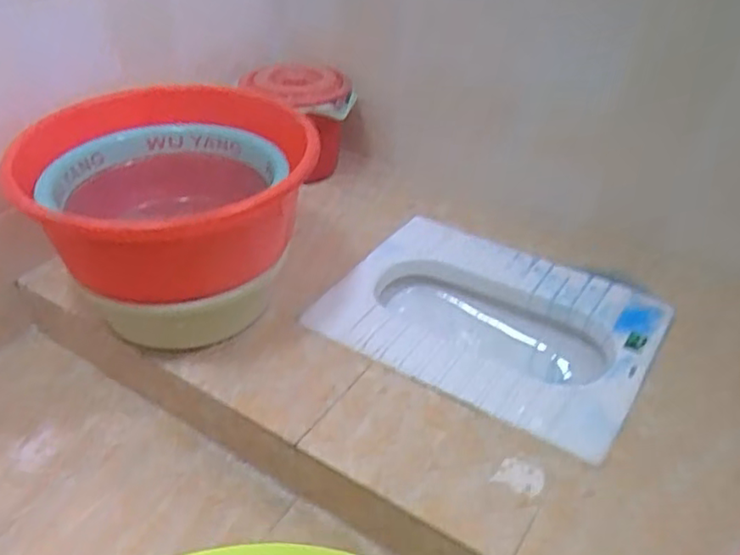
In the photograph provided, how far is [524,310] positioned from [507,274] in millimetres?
76

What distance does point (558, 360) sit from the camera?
103.9 cm

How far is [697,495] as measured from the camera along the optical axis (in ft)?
2.588

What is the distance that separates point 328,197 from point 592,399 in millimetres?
654

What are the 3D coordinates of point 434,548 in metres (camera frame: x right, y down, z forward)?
(0.075, 0.320, 0.770)

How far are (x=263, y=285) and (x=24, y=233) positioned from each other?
0.425m

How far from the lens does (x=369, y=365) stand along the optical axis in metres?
0.955

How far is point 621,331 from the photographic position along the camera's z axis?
3.308ft

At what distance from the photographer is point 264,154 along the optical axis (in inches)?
39.38

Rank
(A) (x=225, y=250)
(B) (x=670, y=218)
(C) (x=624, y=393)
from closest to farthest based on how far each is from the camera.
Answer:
(A) (x=225, y=250)
(C) (x=624, y=393)
(B) (x=670, y=218)

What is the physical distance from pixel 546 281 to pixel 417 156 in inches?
18.90

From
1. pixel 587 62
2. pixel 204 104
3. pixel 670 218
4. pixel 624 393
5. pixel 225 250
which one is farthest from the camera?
pixel 587 62

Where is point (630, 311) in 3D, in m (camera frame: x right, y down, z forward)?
(0.412, 0.053, 1.039)

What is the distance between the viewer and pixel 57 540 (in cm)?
83.5

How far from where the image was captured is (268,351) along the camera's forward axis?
3.167 feet

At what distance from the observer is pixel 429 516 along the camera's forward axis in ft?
2.494

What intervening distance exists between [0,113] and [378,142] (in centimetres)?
71.7

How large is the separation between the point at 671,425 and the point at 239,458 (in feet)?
1.970

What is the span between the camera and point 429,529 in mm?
757

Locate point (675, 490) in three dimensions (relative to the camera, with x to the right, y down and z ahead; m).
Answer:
(0.368, 0.257, 0.797)

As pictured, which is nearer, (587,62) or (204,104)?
(204,104)

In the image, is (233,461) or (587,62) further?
(587,62)
